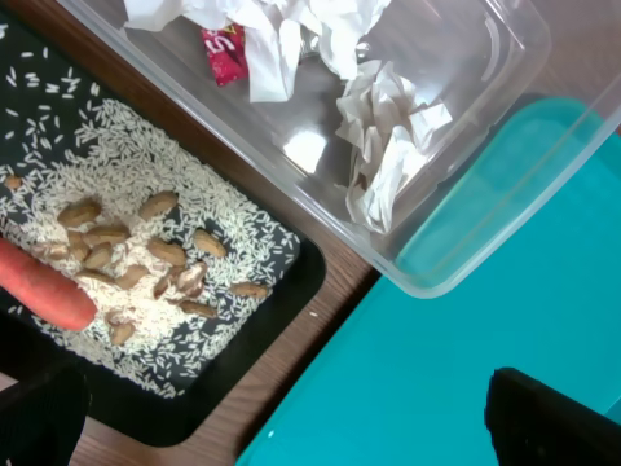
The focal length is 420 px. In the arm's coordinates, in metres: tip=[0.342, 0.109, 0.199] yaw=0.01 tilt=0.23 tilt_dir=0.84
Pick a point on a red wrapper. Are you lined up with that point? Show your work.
Red wrapper: pixel (223, 52)
Where the gripper would land: (241, 199)
Offset right in the image ≈ -0.009 m
Offset up in the image ≈ 0.089 m
Image right, in the arm's axes = (cos(yaw), sin(yaw)) = (cos(0.01), sin(0.01)) = (1.000, 0.010)
Image up, in the arm's axes = (-sin(yaw), cos(yaw)) = (-0.010, 1.000)
Move = offset right * image right + offset up * image up = -0.009 * (1.000, 0.010) + 0.089 * (-0.010, 1.000) = (-0.010, 0.089) m
Target = tip + move = (0.342, 0.109) + (-0.010, 0.089) = (0.332, 0.198) m
Length of the move = sqrt((-0.010)^2 + 0.089^2) = 0.090 m
Lined up (within 0.02 m)? 0.090 >= 0.02, so no
